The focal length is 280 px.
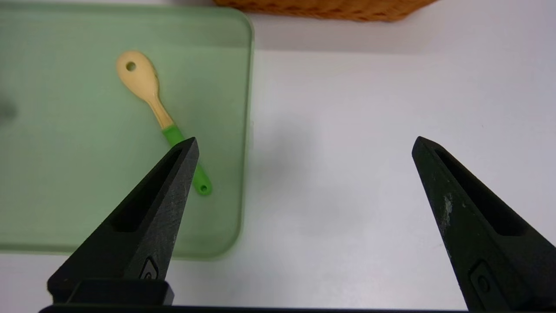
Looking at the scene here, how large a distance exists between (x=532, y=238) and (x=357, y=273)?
0.22 metres

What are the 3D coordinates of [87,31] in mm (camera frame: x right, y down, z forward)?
(-220, -145, 318)

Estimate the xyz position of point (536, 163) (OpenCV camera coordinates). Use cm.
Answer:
(27.0, 0.5, 29.4)

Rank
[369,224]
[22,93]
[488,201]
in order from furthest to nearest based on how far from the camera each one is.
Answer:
1. [22,93]
2. [369,224]
3. [488,201]

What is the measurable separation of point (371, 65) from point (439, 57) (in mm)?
80

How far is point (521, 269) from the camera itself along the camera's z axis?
62 mm

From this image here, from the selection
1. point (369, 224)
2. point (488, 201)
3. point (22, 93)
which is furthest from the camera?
point (22, 93)

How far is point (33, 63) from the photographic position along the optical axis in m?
0.31

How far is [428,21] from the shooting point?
326mm

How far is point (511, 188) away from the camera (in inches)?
11.35

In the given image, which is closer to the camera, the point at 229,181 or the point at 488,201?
the point at 488,201

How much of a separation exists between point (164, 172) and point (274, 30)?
27.5cm

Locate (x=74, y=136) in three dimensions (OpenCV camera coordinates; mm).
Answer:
(-217, -23, 296)

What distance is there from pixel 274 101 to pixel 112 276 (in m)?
0.26

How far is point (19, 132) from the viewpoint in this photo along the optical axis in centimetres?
29.6

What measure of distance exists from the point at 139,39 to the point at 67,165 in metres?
0.16

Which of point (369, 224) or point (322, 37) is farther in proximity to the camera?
point (322, 37)

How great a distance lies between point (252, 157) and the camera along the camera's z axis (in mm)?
294

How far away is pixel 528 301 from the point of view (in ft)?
0.20

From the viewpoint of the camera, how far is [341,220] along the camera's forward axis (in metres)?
0.28

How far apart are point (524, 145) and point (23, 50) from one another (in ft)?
1.83

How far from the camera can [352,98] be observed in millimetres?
307
